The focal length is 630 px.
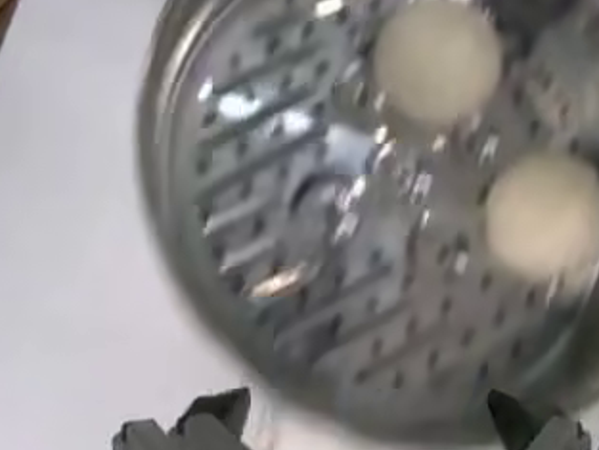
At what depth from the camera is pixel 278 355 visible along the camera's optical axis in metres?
0.351

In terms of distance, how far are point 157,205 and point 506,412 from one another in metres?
0.189

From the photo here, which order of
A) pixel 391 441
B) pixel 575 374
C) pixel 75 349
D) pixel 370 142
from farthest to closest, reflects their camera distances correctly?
pixel 75 349
pixel 370 142
pixel 575 374
pixel 391 441

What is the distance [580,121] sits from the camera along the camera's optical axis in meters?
0.394

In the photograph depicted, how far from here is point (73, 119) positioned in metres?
0.503

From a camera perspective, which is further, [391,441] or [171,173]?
[171,173]

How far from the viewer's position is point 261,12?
378 millimetres

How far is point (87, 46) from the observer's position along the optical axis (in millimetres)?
514

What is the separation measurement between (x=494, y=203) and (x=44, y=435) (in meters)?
0.358

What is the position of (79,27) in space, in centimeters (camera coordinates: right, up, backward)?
(-17.3, 15.6, -51.5)

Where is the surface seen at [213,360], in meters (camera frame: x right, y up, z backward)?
(-0.066, -0.106, -0.488)

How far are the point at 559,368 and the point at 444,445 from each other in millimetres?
99

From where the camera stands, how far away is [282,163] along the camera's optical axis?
1.202ft

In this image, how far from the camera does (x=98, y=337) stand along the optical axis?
1.573 feet

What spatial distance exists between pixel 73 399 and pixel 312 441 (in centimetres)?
25.0

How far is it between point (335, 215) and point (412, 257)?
0.052 meters

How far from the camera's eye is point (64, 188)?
494 mm

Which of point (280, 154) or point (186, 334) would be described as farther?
point (186, 334)

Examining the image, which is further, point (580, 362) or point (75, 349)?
point (75, 349)

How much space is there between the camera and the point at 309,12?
383mm

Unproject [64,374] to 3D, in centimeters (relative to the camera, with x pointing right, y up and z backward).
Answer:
(-17.4, -11.1, -47.2)

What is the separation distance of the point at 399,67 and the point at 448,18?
0.129ft

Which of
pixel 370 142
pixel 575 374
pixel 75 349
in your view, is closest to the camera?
pixel 575 374
